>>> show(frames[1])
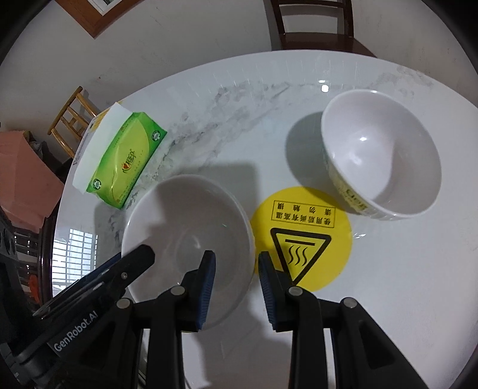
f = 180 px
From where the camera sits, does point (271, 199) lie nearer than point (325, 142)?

nope

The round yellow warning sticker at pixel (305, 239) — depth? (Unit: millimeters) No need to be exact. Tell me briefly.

Around 154 mm.

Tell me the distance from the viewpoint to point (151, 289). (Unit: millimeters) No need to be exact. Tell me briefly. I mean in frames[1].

Depth: 138 mm.

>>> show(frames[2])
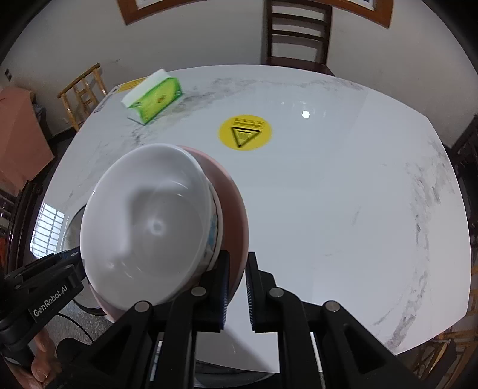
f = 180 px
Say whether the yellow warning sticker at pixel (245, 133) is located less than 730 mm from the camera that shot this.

yep

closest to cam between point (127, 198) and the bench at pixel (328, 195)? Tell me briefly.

Point (127, 198), by the look of it.

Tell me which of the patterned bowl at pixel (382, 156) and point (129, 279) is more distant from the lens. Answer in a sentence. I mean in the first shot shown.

The farther one is the patterned bowl at pixel (382, 156).

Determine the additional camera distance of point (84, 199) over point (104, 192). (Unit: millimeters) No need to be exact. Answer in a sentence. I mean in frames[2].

That's about 180 mm.

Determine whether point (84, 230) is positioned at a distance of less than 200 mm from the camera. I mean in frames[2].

yep

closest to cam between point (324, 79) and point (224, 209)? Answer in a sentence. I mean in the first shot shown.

Point (224, 209) is in front.

